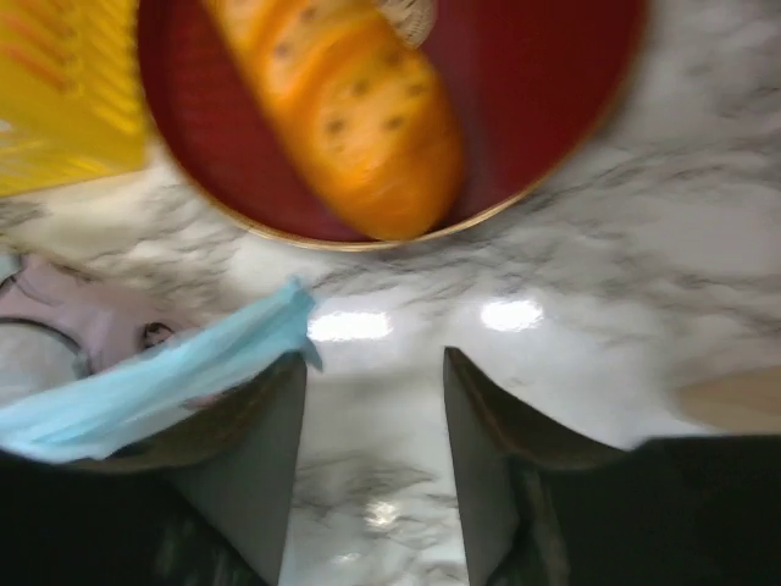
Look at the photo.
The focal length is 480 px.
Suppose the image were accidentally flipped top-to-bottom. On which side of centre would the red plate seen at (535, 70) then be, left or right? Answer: Right
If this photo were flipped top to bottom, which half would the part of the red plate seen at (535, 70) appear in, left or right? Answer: Right
